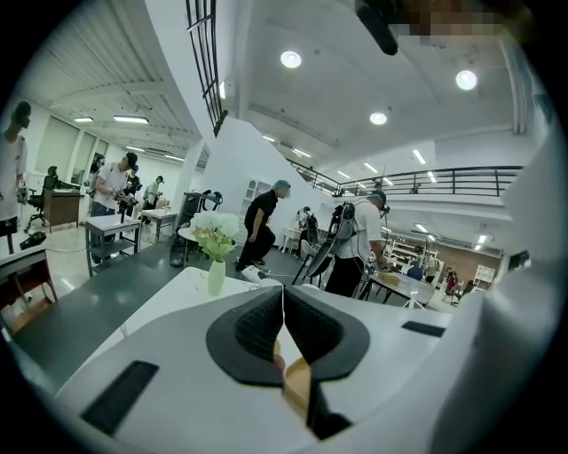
I want to know how far point (379,128) is from the camera. -> about 11.5 ft
Can you tell how far point (165,228) is from the camera? -> about 7.6 ft
Find the depth of point (307,244). -> about 7.2 ft
